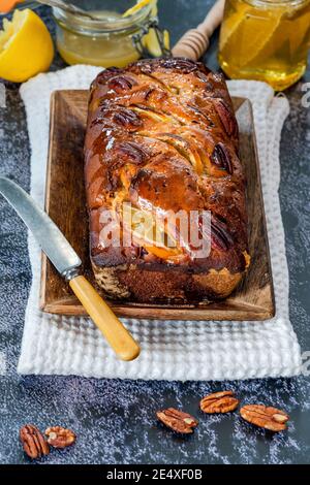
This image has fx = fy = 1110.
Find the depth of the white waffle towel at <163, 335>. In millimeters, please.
Depth: 871 mm.
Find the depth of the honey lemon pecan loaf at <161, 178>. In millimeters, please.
Depth: 841 mm.
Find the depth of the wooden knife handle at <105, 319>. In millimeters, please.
Depth: 814 mm.
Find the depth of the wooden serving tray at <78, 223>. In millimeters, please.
Depth: 906 mm.
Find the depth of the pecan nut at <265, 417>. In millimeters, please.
Depth: 836 mm.
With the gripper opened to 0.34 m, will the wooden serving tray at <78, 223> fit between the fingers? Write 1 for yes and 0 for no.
1
